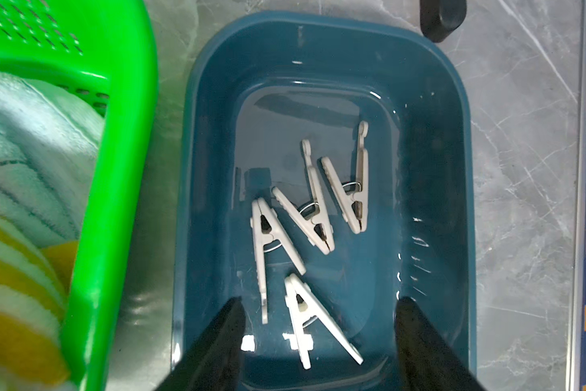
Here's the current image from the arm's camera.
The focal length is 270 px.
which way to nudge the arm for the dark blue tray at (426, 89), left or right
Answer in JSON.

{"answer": "right"}

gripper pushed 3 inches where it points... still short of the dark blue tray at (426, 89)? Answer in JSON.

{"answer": true}

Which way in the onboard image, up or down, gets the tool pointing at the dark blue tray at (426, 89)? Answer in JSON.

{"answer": "up"}

